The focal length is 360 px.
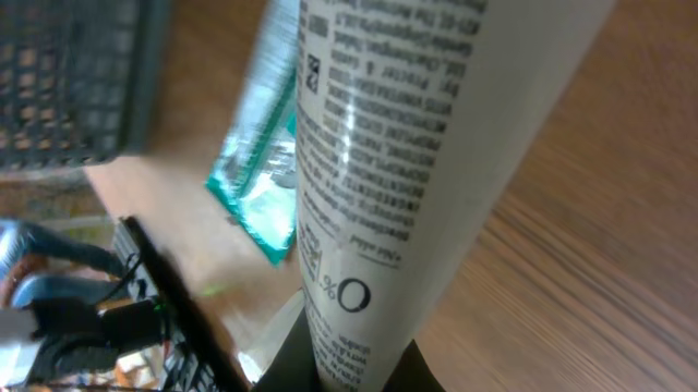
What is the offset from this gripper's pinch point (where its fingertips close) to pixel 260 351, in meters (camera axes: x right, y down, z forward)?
(-0.095, 0.139, 0.297)

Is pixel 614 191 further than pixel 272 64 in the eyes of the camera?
No

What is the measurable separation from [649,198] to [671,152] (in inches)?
0.95

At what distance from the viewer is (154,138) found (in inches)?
20.71

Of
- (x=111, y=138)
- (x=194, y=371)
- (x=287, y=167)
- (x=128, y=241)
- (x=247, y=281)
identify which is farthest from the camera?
(x=128, y=241)

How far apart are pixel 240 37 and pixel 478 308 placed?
0.35 m

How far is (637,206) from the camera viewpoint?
18.3 cm

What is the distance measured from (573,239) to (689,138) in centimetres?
7.1

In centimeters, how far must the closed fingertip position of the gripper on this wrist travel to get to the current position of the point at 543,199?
16.8

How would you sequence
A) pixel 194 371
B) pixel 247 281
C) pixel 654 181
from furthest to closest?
1. pixel 194 371
2. pixel 247 281
3. pixel 654 181

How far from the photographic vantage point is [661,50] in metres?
0.17

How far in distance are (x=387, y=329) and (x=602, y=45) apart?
0.21 m

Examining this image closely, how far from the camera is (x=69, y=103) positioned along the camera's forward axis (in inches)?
17.66

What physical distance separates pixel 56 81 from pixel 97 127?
2.93 inches

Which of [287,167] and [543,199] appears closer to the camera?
[543,199]

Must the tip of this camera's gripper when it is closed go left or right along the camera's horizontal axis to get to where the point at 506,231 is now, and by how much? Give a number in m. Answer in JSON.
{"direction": "right", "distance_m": 0.102}

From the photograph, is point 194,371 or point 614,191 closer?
point 614,191

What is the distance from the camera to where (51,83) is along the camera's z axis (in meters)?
0.43

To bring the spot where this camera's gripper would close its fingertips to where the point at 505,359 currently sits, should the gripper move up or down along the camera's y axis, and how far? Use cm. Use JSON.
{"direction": "down", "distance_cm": 7.2}

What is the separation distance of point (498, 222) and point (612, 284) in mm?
67

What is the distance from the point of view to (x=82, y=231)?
7.710 ft

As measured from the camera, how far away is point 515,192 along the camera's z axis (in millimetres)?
219

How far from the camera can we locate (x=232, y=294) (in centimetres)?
41.9

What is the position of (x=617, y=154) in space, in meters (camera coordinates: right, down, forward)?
(0.145, -0.022, 0.187)

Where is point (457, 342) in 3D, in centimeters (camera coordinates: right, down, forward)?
(7.9, 10.4, 24.8)

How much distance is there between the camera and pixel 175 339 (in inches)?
17.97

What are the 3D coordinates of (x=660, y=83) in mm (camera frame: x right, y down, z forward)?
(157, -56, 175)
